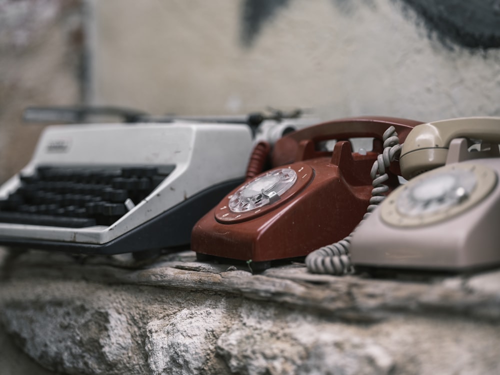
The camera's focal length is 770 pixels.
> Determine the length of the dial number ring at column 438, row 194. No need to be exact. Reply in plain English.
The estimated length of the dial number ring at column 438, row 194 is 107 mm.
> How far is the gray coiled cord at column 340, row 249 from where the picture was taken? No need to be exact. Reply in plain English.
Relative to the camera, the gray coiled cord at column 340, row 249 sits at a depth of 756 mm.
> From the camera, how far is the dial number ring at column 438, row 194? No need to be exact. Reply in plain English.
The camera depth at the dial number ring at column 438, row 194 is 669 mm.
